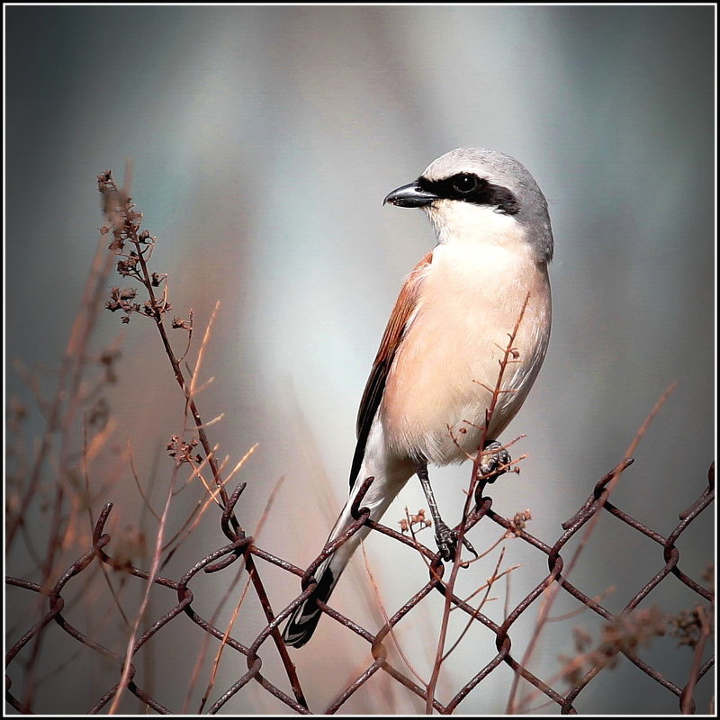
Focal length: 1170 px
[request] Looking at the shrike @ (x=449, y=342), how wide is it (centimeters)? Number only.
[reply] 4.8
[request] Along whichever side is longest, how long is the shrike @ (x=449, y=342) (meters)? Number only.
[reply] 0.165
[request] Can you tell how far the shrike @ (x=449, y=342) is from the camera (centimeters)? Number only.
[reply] 35.2
